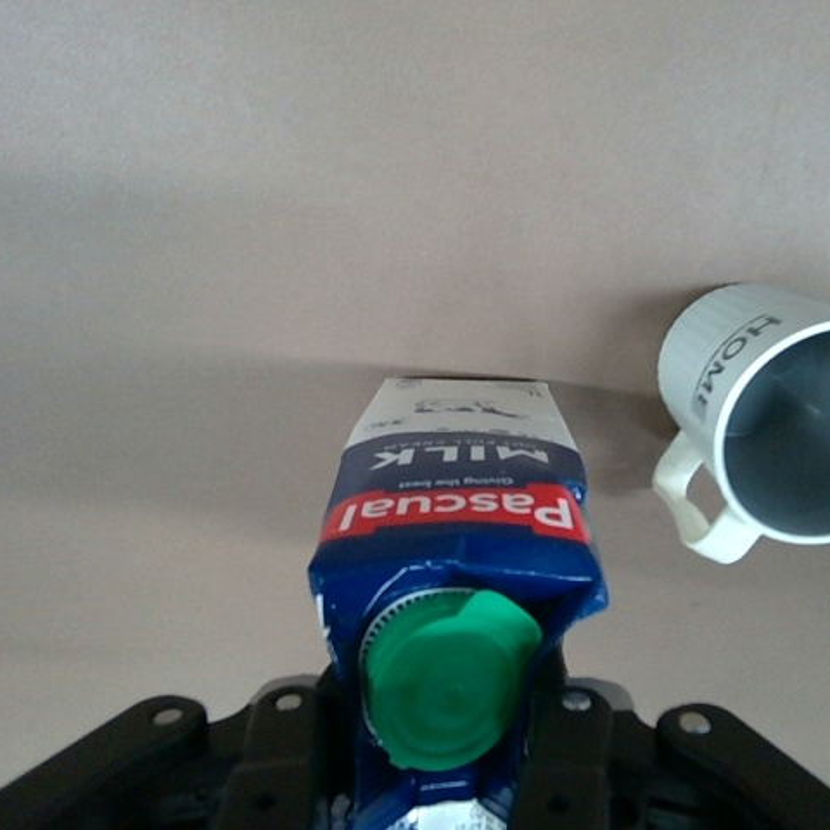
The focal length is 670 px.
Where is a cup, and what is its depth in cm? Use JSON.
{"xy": [817, 407], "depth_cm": 29.7}
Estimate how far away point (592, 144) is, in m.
0.281
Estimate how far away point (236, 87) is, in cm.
27.1
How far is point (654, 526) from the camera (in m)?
0.342
